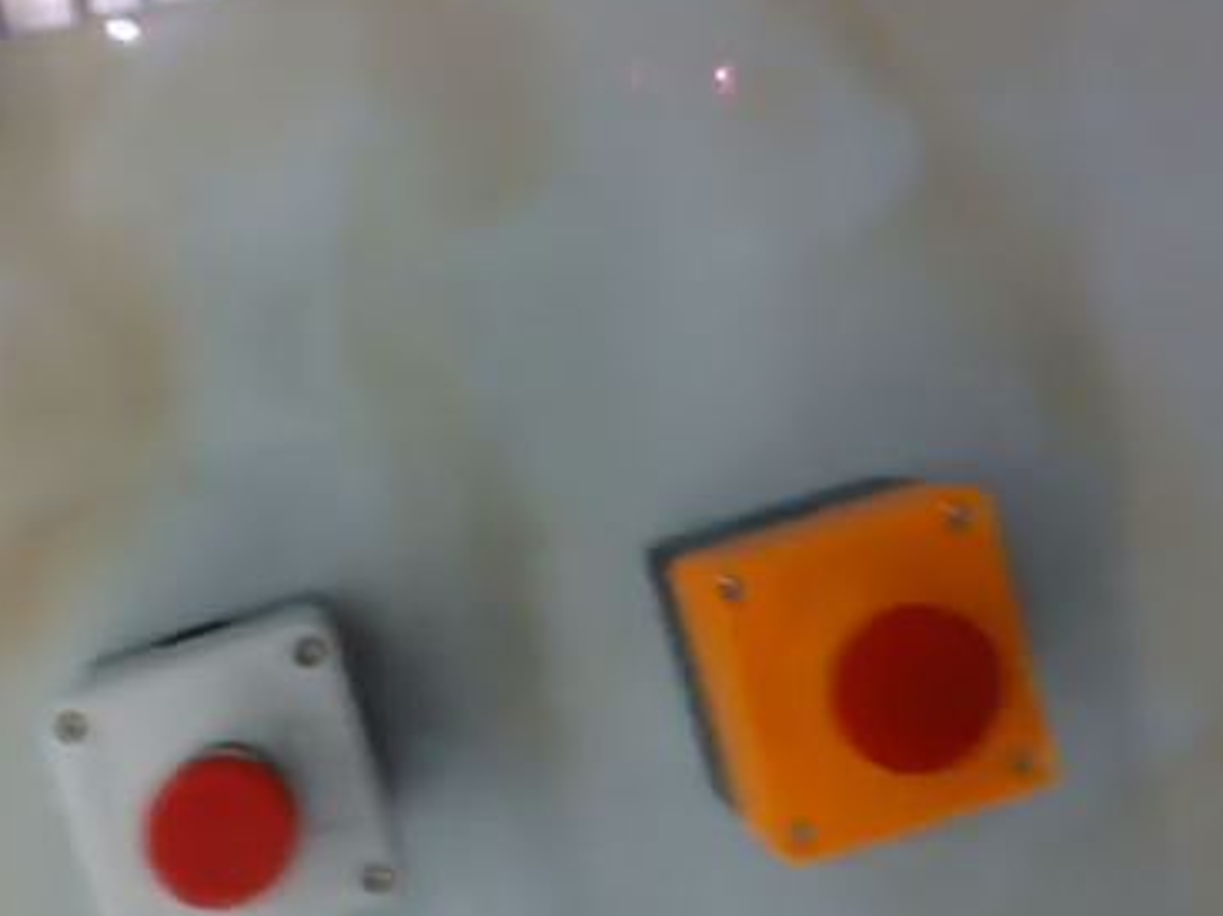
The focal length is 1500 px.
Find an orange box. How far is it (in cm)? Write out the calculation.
Pixel: (860, 670)
Opposite edges: (695, 712), (1017, 620)
Span in the image = √((1017 − 695)² + (712 − 620)²) = 335 px
Real span ≈ 8.4 cm
Depth = focal length × real span ÷ span in the image = 1500 × 8.4 ÷ 335 = 37.6 cm
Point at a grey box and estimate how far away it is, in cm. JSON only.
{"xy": [225, 800], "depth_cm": 33.0}
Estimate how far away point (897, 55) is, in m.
0.42
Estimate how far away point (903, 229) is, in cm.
42.7
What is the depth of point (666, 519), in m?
0.43
